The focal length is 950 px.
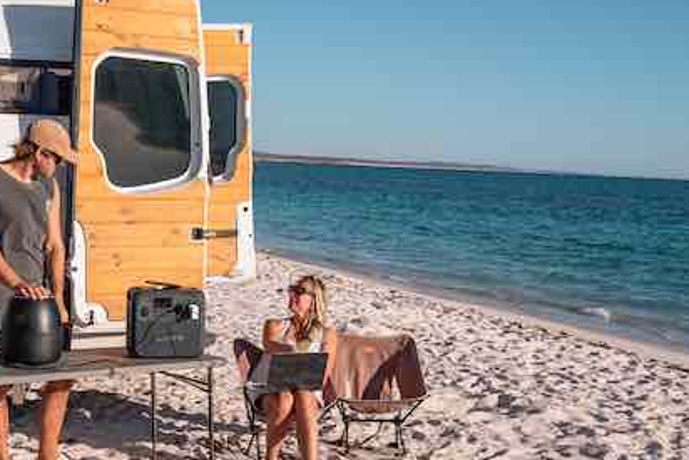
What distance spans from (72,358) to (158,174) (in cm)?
179

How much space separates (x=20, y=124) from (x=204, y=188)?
1.23 metres

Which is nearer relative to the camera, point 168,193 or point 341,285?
point 168,193

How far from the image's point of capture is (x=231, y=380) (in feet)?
27.3

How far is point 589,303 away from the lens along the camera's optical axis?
1740 cm

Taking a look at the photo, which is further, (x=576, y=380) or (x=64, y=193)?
(x=576, y=380)

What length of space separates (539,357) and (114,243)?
18.2 ft

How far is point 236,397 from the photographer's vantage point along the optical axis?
7674 millimetres

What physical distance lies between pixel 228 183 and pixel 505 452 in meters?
3.43

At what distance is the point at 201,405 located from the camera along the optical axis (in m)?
7.28

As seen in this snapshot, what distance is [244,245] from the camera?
7.46 m

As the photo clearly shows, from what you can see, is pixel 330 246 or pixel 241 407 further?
pixel 330 246

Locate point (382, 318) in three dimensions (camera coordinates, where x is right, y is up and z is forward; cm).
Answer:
(48, -113, 1219)

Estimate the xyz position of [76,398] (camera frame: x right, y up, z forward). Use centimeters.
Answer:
(-202, -127, 708)

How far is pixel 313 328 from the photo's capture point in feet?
18.3

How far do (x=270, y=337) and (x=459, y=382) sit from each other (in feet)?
11.0

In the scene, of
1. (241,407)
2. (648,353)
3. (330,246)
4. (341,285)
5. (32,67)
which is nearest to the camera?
(32,67)

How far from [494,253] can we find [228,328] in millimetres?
17416

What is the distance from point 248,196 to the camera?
7.99m

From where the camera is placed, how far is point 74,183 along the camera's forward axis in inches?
232

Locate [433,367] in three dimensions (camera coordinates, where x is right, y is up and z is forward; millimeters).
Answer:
(862, -1328, 9245)

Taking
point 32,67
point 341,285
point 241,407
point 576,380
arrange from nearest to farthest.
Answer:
point 32,67
point 241,407
point 576,380
point 341,285

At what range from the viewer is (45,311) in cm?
436
